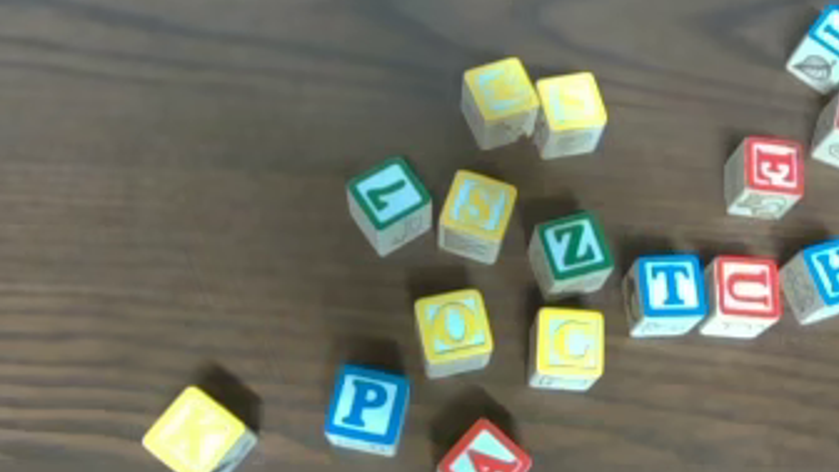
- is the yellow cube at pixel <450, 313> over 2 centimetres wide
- yes
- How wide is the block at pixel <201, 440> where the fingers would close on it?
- approx. 3.6 centimetres
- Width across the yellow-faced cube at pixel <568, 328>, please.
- approx. 3.1 centimetres
